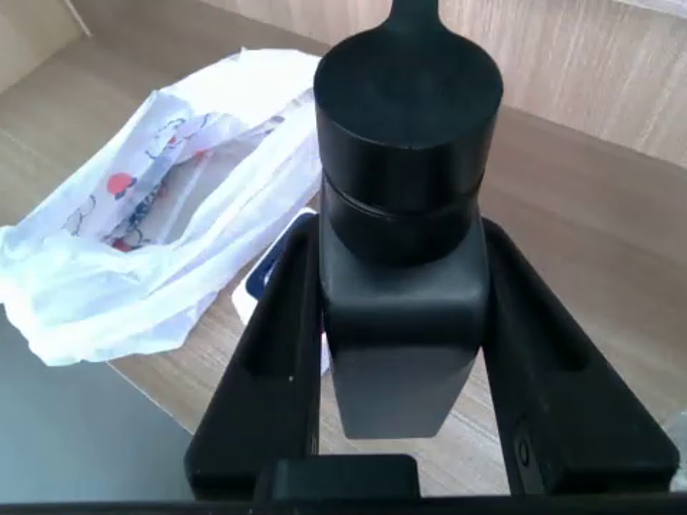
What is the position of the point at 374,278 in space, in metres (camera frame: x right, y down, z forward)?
(0.007, 0.005, 0.104)

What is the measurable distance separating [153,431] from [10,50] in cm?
80.0

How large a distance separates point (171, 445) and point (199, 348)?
75.3 centimetres

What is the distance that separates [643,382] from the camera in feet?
1.19

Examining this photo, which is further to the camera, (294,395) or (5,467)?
(5,467)

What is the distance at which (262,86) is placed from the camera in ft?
1.41

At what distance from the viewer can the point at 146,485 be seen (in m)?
1.03

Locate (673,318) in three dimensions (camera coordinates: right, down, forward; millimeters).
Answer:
(276, 51, 381)

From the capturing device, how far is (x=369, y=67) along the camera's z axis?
0.08m

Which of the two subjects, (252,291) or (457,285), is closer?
(457,285)

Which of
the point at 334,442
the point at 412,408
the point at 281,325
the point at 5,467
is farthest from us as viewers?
the point at 5,467

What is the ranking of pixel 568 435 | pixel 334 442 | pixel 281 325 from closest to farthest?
pixel 568 435 < pixel 281 325 < pixel 334 442

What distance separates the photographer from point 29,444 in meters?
1.10

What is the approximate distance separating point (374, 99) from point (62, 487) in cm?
128.8

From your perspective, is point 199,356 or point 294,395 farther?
point 199,356

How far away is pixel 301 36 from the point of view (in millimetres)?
603

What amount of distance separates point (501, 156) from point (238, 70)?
27.4cm

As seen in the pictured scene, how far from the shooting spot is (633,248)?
413mm

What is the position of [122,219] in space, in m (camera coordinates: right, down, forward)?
(-0.238, -0.041, 0.507)

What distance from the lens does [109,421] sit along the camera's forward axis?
3.580ft

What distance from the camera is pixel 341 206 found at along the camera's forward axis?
9.4 centimetres

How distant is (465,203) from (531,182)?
40.8cm
